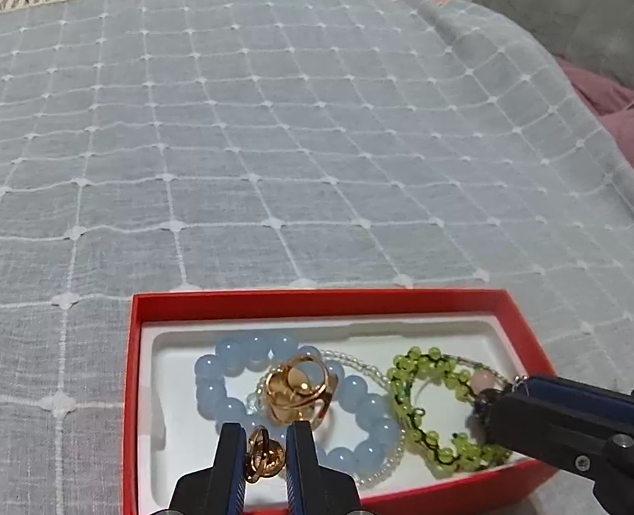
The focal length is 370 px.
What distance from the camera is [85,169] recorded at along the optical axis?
33.0 cm

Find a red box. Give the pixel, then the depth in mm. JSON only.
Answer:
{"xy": [389, 503], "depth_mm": 121}

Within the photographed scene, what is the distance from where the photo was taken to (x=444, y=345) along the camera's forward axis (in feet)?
0.613

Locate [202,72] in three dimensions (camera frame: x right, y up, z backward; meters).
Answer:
(-0.150, 0.259, -0.547)

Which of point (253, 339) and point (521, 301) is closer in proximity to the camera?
point (253, 339)

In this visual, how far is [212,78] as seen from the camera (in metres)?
0.540

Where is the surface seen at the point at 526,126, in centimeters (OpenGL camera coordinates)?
(32.1, 20.6, -59.0)

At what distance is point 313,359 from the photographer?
16.0 cm

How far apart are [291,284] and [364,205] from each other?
0.425ft

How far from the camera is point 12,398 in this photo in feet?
0.530

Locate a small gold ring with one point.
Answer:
(262, 455)

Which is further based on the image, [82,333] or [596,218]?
[596,218]

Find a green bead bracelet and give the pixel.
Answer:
(421, 433)

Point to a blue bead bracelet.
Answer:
(228, 409)

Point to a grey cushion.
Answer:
[628, 14]

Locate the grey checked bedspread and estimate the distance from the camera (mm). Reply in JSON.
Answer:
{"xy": [150, 150], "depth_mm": 373}

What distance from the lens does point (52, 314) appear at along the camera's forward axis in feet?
0.684

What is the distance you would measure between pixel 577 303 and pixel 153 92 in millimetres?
515

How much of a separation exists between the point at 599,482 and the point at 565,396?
3.4cm

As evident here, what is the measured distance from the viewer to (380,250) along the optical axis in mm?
312

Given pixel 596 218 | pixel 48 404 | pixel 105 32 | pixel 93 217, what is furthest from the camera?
pixel 105 32

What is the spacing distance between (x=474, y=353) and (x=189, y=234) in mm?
193

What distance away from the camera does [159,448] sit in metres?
0.125
